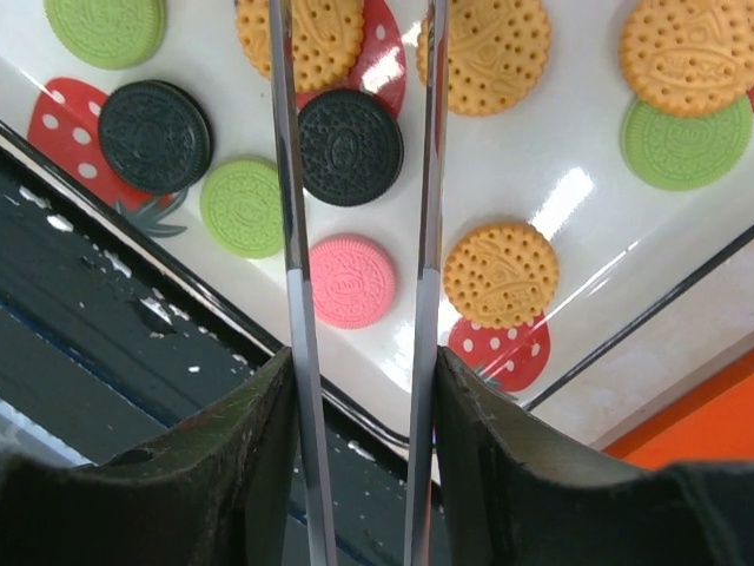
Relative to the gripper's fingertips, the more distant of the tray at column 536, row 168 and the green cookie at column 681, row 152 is the green cookie.
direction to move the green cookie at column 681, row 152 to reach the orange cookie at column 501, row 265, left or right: left
